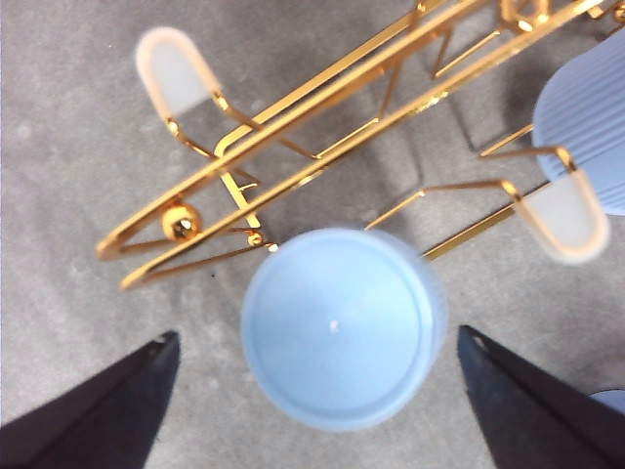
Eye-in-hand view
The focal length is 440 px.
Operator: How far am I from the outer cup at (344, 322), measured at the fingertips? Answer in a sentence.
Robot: From the fingertips, the distance to the outer cup at (344, 322) comes to 0.010 meters.
